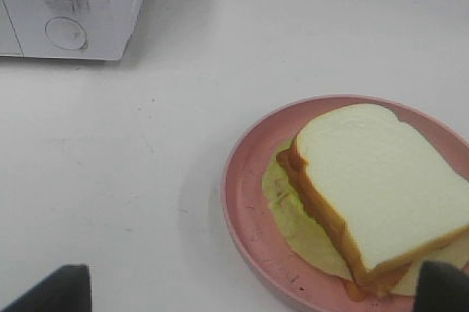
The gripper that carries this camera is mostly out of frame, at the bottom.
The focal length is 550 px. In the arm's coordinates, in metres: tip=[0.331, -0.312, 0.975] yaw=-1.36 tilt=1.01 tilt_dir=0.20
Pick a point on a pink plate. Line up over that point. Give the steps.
Pink plate: pixel (251, 229)
Where the gripper would land: below the image
Offset right in the image ≈ 0.012 m
Offset up in the image ≈ 0.155 m
Image right, in the arm's axes = (cos(yaw), sin(yaw)) = (cos(-1.36), sin(-1.36)) = (0.209, -0.978)
Image up, in the arm's axes = (-sin(yaw), cos(yaw)) = (0.978, 0.209)
Move = offset right * image right + offset up * image up = 0.012 * (0.209, -0.978) + 0.155 * (0.978, 0.209) = (0.154, 0.021) m
New position = tip + move = (0.331, -0.312) + (0.154, 0.021) = (0.485, -0.291) m
Length of the move = sqrt(0.154^2 + 0.021^2) = 0.155 m
Lined up already (within 0.02 m)? 0.155 >= 0.02, so no
